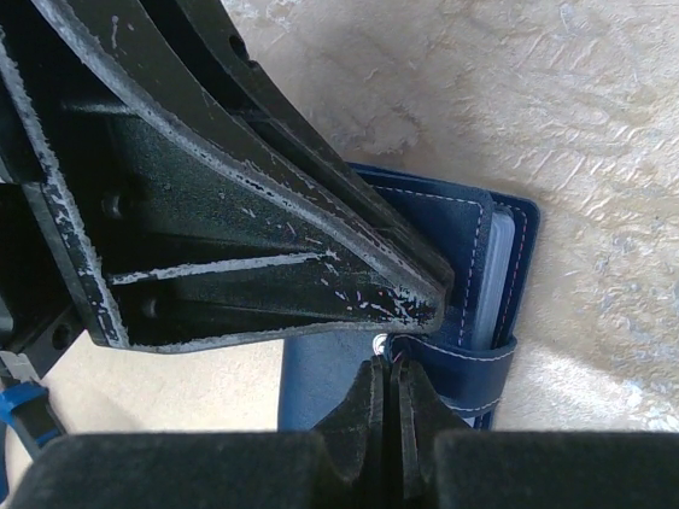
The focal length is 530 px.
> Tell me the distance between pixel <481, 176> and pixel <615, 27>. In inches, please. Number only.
2.2
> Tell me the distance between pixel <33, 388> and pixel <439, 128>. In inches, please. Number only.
11.6
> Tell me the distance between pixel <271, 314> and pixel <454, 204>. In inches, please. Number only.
2.2
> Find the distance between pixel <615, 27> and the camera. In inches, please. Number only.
5.2
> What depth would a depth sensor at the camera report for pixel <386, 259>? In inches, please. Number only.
4.9
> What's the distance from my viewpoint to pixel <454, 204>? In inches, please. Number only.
5.5
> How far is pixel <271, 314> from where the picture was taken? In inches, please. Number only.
5.5
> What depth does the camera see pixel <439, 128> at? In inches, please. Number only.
6.5
